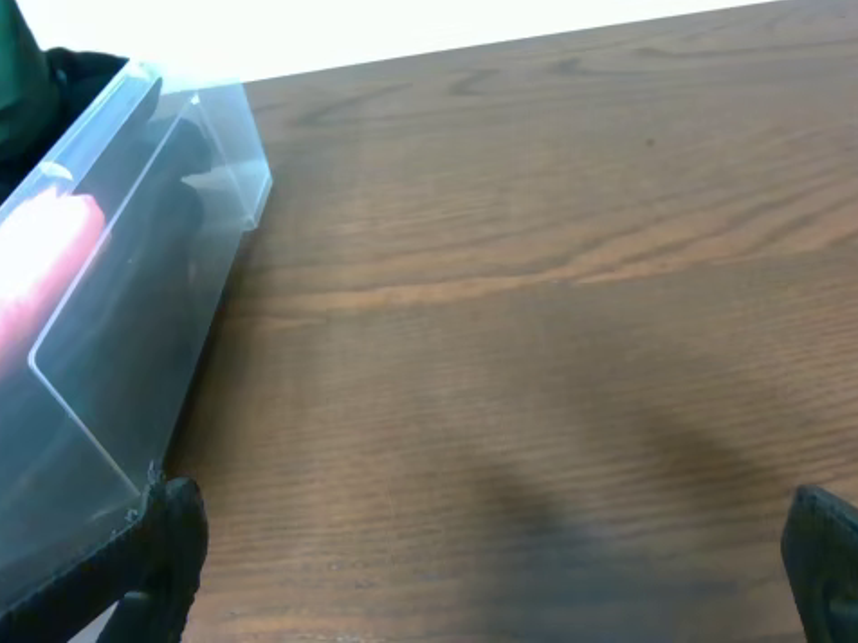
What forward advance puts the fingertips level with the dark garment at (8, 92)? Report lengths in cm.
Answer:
Around 21.1 cm forward.
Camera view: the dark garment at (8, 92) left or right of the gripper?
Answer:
The dark garment at (8, 92)? left.
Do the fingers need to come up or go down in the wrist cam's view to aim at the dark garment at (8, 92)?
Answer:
Up in the wrist-cam view.
